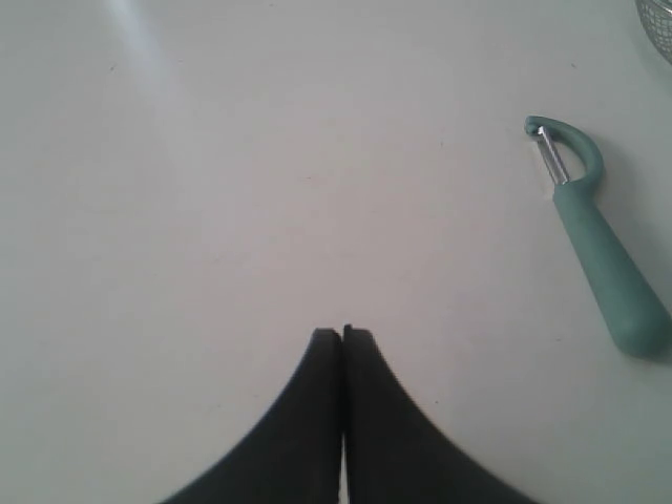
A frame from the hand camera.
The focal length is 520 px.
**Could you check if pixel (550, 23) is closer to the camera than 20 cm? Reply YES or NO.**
NO

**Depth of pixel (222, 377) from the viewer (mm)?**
239 mm

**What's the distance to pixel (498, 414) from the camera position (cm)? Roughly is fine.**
21 cm

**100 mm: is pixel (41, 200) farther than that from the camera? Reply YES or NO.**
YES

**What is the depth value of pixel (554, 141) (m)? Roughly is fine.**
0.32 m

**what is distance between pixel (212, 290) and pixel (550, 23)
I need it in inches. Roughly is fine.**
13 in

